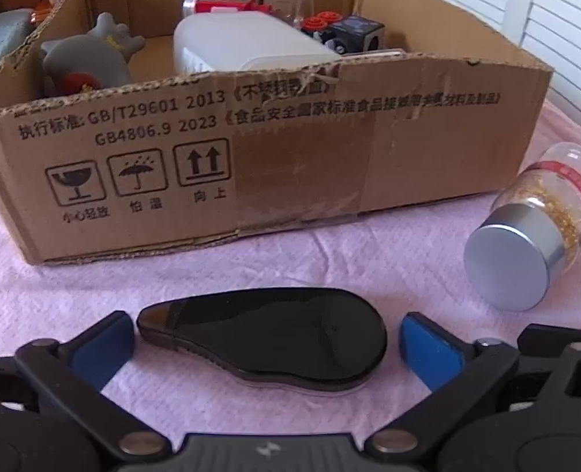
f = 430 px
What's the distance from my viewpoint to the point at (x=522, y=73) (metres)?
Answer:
0.160 metres
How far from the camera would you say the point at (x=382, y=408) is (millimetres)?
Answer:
136 millimetres
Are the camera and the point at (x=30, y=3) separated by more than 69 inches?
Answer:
no
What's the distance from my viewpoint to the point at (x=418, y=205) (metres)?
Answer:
0.205 metres
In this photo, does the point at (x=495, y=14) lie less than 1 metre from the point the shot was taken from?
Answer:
yes
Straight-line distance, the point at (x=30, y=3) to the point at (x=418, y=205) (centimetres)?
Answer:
102.7 centimetres
